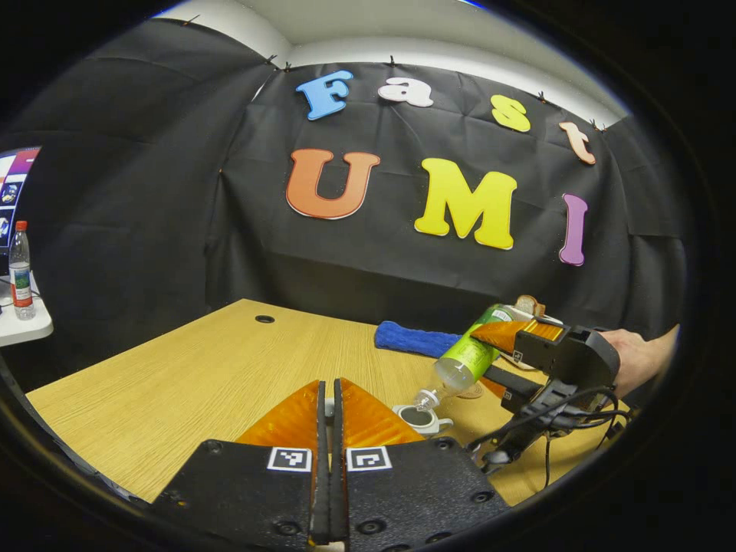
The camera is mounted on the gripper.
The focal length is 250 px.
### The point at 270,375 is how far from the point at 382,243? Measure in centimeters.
53.9 centimeters

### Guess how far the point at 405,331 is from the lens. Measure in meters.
0.666 meters

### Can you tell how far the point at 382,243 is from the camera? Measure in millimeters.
746 millimeters

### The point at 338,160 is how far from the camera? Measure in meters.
0.782 meters

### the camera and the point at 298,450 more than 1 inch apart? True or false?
True

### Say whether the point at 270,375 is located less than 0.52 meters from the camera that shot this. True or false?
True

